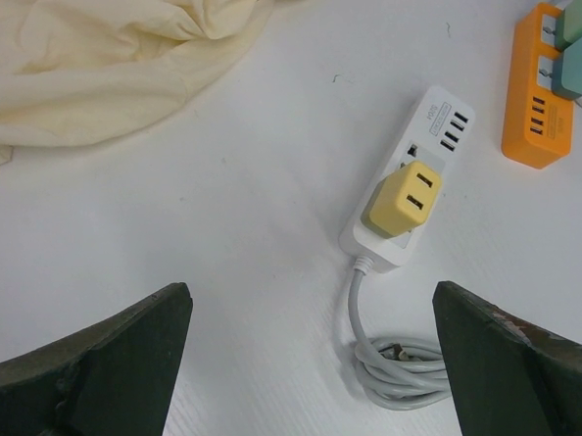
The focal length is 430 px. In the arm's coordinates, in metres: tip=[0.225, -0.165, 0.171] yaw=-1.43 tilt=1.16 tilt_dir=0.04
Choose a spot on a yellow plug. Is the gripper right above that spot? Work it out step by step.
Yellow plug: pixel (410, 186)
Where the gripper would land: (264, 322)
Offset right in the image ≈ 0.081 m
Offset up in the image ≈ 0.078 m
Image right, in the arm's axes = (cos(yaw), sin(yaw)) = (cos(-1.43), sin(-1.43)) = (0.140, -0.990)
Image up, in the arm's axes = (-sin(yaw), cos(yaw)) = (0.990, 0.140)
Move = offset right × image right + offset up × image up = 0.081 × (0.140, -0.990) + 0.078 × (0.990, 0.140) = (0.089, -0.069) m
Goal = tip + move = (0.225, -0.165) + (0.089, -0.069) = (0.314, -0.234) m
Length of the move = √(0.089² + (-0.069)²) = 0.113 m
Lined up (within 0.02 m)? 0.113 ≥ 0.02, so no
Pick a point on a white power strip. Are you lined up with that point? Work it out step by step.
White power strip: pixel (436, 134)
Where the gripper would land: (264, 322)
Offset right in the image ≈ 0.130 m
Offset up in the image ≈ 0.146 m
Image right, in the arm's axes = (cos(yaw), sin(yaw)) = (cos(-1.43), sin(-1.43)) = (0.140, -0.990)
Image up, in the arm's axes = (-sin(yaw), cos(yaw)) = (0.990, 0.140)
Move = offset right × image right + offset up × image up = 0.130 × (0.140, -0.990) + 0.146 × (0.990, 0.140) = (0.163, -0.108) m
Goal = tip + move = (0.225, -0.165) + (0.163, -0.108) = (0.388, -0.273) m
Length of the move = √(0.163² + (-0.108)²) = 0.196 m
Lined up (within 0.02 m)? 0.196 ≥ 0.02, so no
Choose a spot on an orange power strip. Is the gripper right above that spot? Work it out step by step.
Orange power strip: pixel (537, 136)
Where the gripper would land: (264, 322)
Offset right in the image ≈ 0.227 m
Offset up in the image ≈ 0.157 m
Image right, in the arm's axes = (cos(yaw), sin(yaw)) = (cos(-1.43), sin(-1.43)) = (0.140, -0.990)
Image up, in the arm's axes = (-sin(yaw), cos(yaw)) = (0.990, 0.140)
Move = offset right × image right + offset up × image up = 0.227 × (0.140, -0.990) + 0.157 × (0.990, 0.140) = (0.187, -0.203) m
Goal = tip + move = (0.225, -0.165) + (0.187, -0.203) = (0.412, -0.368) m
Length of the move = √(0.187² + (-0.203)²) = 0.276 m
Lined up (within 0.02 m)? 0.276 ≥ 0.02, so no
